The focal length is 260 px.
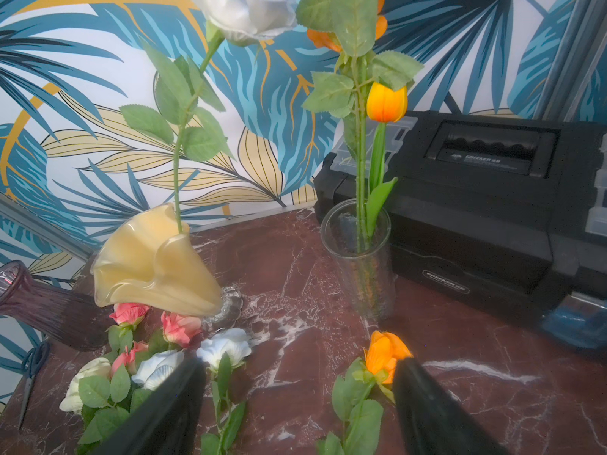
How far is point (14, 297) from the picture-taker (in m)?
0.42

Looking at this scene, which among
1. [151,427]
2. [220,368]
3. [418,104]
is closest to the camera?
[151,427]

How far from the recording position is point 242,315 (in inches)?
19.67

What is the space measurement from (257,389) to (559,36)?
695 millimetres

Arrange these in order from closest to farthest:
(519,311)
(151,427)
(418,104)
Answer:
(151,427), (519,311), (418,104)

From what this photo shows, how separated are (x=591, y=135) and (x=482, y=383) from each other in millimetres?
300

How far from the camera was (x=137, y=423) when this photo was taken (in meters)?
0.06

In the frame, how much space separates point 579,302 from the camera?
9.77 inches

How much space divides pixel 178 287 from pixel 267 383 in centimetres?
20.5

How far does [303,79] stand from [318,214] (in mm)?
220

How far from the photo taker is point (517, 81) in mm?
443

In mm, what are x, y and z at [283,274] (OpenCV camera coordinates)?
(-42, 89, 524)

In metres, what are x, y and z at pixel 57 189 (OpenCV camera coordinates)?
(-0.610, -0.088, 0.612)

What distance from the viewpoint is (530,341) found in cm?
35.2

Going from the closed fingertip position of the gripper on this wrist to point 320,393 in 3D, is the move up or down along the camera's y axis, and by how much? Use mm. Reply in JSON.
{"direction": "down", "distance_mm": 184}

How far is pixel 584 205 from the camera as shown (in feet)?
0.81

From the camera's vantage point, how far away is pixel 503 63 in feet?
1.39

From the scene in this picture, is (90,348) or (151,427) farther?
(90,348)

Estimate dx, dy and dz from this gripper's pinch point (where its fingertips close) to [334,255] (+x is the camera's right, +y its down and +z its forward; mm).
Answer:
(36, -20, 194)

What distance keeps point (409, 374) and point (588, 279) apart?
0.26m

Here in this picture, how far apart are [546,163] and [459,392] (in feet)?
0.92

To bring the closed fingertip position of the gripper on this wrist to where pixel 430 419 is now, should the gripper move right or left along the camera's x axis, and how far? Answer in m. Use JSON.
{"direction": "right", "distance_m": 0.037}

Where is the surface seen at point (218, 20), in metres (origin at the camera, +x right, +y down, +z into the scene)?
(-0.060, -0.135, 0.175)

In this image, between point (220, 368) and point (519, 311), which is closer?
point (519, 311)

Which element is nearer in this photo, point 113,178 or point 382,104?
point 382,104

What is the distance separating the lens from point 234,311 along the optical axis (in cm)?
49.4

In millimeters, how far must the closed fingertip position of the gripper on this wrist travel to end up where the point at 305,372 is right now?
356
